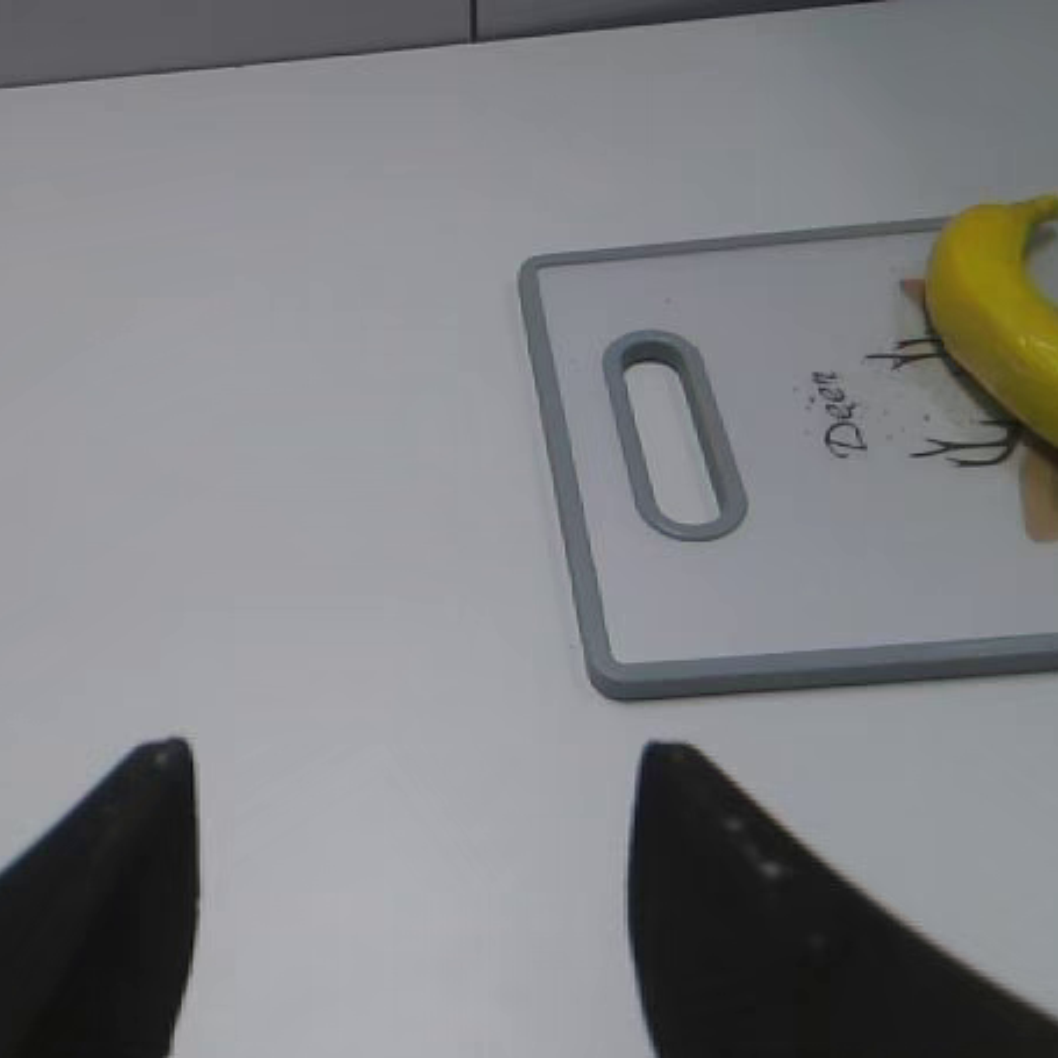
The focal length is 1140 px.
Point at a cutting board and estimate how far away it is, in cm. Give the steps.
Pixel: (887, 533)
Opposite edges: (554, 484), (1033, 440)
Apparent span = √((1033 - 554)² + (484 - 440)²) = 481 px
Real span ≈ 17.6 cm
Depth = focal length · real span / apparent span = 1140 · 17.6 / 481 = 41.7 cm
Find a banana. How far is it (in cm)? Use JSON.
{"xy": [1038, 361], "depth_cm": 40.7}
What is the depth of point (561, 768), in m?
0.363
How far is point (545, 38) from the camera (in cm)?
64.7
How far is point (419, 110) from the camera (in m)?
0.610
